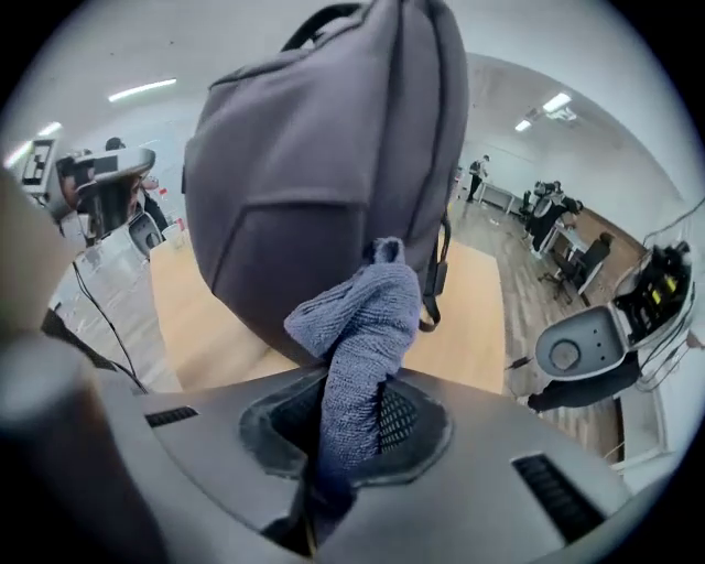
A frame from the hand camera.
Input: What's the distance to the blue-grey cloth at (357,342) from the camera position?
Output: 0.079 metres.
Input: The spot at (253,346) vs the spot at (377,343): is the first one farther from the camera? Yes or no?
Output: Yes.
Input: Along the viewing direction, how far away is the spot at (389,371)?
Output: 0.079 metres.
